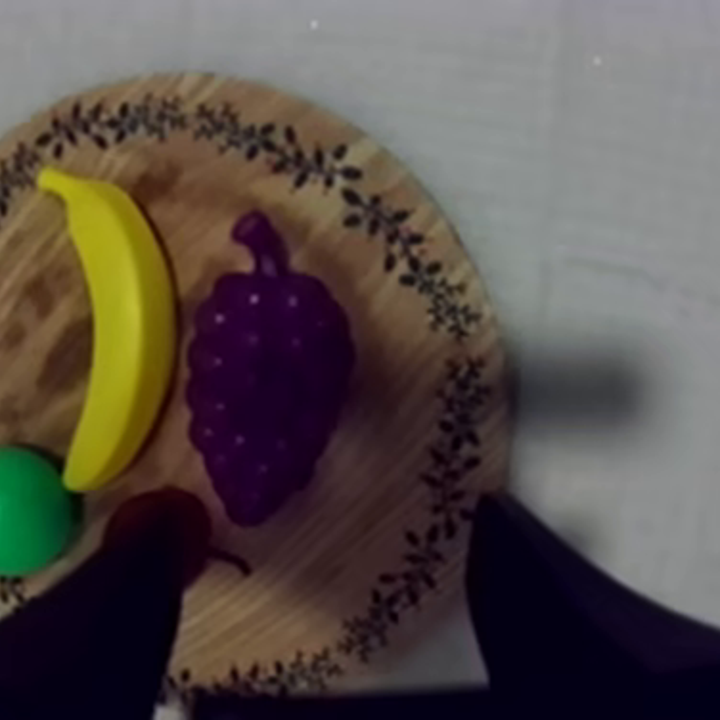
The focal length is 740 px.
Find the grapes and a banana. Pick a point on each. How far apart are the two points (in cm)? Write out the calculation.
Grapes: pixel (265, 393), depth ≈ 29.2 cm
Banana: pixel (123, 326), depth ≈ 31.8 cm
Gap across the image ≈ 7.0 cm
Depth gap = 31.8 - 29.2 = 2.6 cm
Straight-line distance = sqrt(gap across the image^2 + depth gap^2) = sqrt(7.0^2 + 2.6^2) = 7.5 cm
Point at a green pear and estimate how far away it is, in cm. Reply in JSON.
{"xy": [8, 510], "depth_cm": 32.5}
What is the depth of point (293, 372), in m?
0.291
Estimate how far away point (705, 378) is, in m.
0.301
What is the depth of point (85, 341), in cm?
36.1
